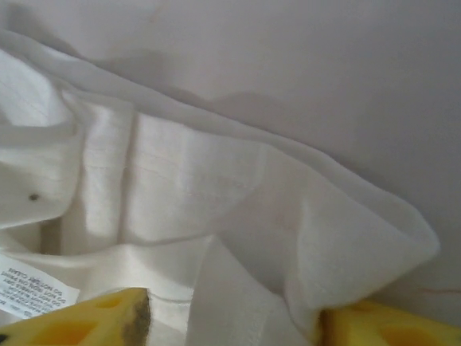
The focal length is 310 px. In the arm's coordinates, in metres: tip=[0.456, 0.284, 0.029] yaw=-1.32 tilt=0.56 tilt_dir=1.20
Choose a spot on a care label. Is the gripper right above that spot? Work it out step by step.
Care label: pixel (25, 291)
Where the gripper would land: (234, 303)
Offset right in the picture: about -0.070 m
Offset up in the picture: about -0.003 m
Picture right, in the arm's axes = (cos(yaw), sin(yaw)) = (cos(-1.32), sin(-1.32)) = (0.248, -0.969)
Picture up, in the arm's axes = (-sin(yaw), cos(yaw)) = (0.969, 0.248)
Move = offset right * picture right + offset up * picture up = -0.070 * (0.248, -0.969) + (-0.003) * (0.969, 0.248) = (-0.020, 0.067) m
Goal = tip + move = (0.456, 0.284) + (-0.020, 0.067) = (0.436, 0.351) m
Length of the move = sqrt((-0.020)^2 + 0.067^2) = 0.070 m
Lined up (within 0.02 m)? 0.070 >= 0.02, so no
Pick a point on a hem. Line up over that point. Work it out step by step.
Hem: pixel (240, 319)
Where the gripper would land: (234, 303)
Offset right in the picture: about 0.007 m
Offset up in the picture: about 0.002 m
Picture right, in the arm's axes = (cos(yaw), sin(yaw)) = (cos(-1.32), sin(-1.32)) = (0.248, -0.969)
Picture up, in the arm's axes = (-sin(yaw), cos(yaw)) = (0.969, 0.248)
Move = offset right * picture right + offset up * picture up = 0.007 * (0.248, -0.969) + 0.002 * (0.969, 0.248) = (0.004, -0.006) m
Goal = tip + move = (0.456, 0.284) + (0.004, -0.006) = (0.460, 0.278) m
Length of the move = sqrt(0.004^2 + (-0.006)^2) = 0.007 m
Already lined up (within 0.02 m)? 0.007 < 0.02, so yes
